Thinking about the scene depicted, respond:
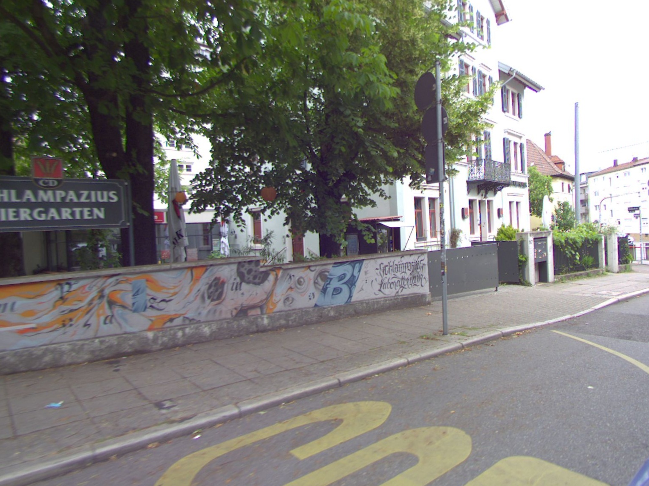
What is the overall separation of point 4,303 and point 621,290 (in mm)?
13471

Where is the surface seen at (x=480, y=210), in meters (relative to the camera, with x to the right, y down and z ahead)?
(7.76, -1.58, 20.87)

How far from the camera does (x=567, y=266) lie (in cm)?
1474

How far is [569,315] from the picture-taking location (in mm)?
8555

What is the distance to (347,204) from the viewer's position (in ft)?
33.8

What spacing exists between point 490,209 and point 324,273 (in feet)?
56.6

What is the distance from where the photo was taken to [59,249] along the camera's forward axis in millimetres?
20728

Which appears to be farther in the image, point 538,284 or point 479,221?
point 479,221

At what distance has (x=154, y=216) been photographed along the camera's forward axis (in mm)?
7266

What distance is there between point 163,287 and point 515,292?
918 cm

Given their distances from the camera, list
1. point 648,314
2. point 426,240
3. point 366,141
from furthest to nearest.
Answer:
point 426,240, point 648,314, point 366,141

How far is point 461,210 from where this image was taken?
19.5 meters

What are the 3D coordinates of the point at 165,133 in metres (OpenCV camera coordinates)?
(-4.35, -2.91, 11.67)

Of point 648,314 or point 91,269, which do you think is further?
point 648,314

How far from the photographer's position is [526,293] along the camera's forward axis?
11287 millimetres

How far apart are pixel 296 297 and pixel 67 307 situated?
336 cm

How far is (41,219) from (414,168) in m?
7.09

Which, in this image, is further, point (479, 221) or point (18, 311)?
point (479, 221)

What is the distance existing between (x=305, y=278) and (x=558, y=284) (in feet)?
30.4

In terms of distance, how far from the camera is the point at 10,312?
16.2ft

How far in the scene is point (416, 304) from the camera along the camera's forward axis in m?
9.26

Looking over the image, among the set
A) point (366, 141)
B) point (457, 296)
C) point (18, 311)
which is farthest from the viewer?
point (457, 296)

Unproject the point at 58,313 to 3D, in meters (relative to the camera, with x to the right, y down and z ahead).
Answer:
(-3.22, 0.81, 5.22)
